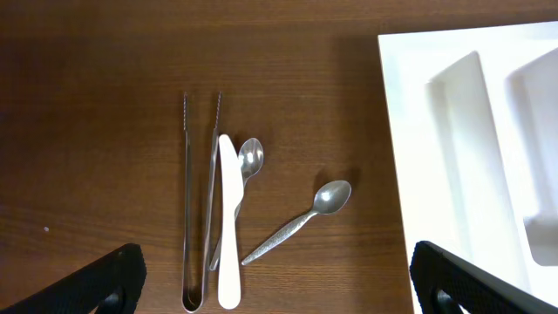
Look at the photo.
* **fingertips to the white knife at (x=231, y=174) (metres):** 0.213
* **L/R of the spoon at (x=334, y=193) w.r.t. gripper:** right
* **TCP to the spoon at (x=334, y=193) along tool axis (metres):** 0.164
